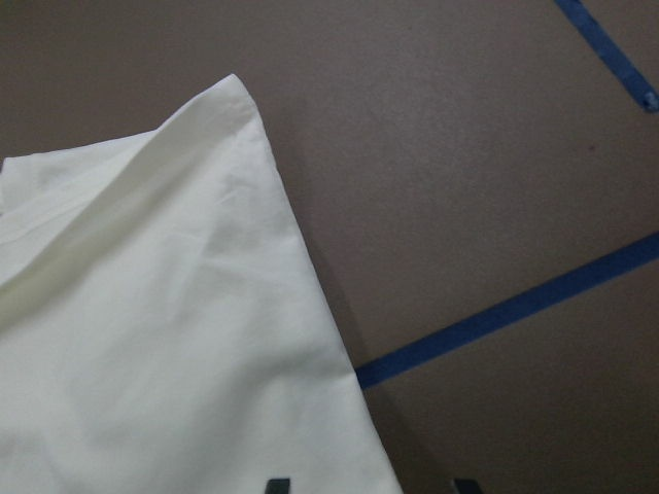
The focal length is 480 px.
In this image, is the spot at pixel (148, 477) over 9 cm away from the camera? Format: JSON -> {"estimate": true}
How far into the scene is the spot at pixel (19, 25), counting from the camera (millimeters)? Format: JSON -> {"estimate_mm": 351}
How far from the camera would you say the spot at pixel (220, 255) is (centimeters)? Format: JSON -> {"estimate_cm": 23.0}
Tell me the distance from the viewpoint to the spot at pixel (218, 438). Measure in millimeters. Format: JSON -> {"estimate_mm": 213}
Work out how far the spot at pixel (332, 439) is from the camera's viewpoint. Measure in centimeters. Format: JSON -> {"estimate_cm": 20.4}
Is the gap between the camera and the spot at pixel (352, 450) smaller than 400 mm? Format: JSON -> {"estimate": true}
